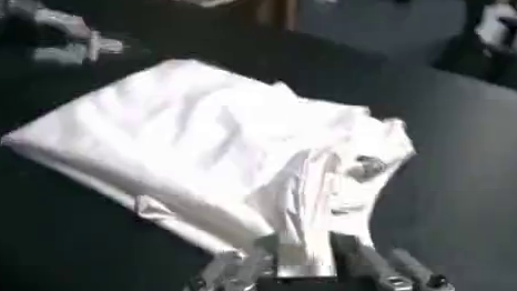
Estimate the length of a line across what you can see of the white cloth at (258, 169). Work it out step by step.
True span ~ 29.6 cm
Opposite edges: (64, 105), (371, 207)
Span in the image = sqrt((371 - 64)**2 + (207 - 105)**2) = 324 px
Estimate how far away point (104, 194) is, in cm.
29.0
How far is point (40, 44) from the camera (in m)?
0.343
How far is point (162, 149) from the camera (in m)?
0.302
